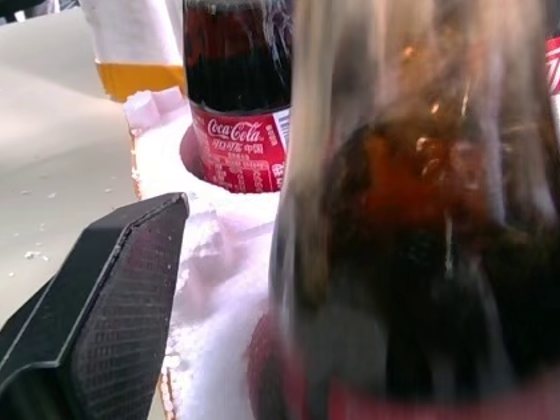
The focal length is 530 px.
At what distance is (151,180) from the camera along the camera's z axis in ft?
0.51

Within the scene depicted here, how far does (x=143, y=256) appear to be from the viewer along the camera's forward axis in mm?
78

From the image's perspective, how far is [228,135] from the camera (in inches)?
5.79

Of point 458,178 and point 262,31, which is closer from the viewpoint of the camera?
point 458,178

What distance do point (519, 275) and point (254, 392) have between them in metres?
0.06

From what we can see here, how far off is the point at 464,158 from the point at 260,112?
8.5cm

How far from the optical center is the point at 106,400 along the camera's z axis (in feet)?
0.21

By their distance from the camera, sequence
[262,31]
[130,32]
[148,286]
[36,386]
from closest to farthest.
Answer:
[36,386] → [148,286] → [262,31] → [130,32]

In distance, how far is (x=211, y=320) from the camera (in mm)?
116

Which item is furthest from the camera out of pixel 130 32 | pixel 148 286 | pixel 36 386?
pixel 130 32

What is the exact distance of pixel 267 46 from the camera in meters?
0.14

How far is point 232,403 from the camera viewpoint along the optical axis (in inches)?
4.05

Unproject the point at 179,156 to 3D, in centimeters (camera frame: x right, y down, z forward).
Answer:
(-3.2, -1.7, 16.7)

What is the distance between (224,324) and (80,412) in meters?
0.06

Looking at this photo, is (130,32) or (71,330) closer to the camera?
(71,330)

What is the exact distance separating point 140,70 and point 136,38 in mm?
24

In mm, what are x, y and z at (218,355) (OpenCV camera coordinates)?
(-13, 29, 110)

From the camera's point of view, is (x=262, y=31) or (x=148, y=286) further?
(x=262, y=31)

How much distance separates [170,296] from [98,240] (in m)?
0.02

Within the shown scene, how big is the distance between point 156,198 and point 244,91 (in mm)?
58

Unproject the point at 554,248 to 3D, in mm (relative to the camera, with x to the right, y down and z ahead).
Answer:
(37, 5, 72)

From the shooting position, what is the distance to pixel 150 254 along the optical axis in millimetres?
80

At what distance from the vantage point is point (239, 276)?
0.409ft
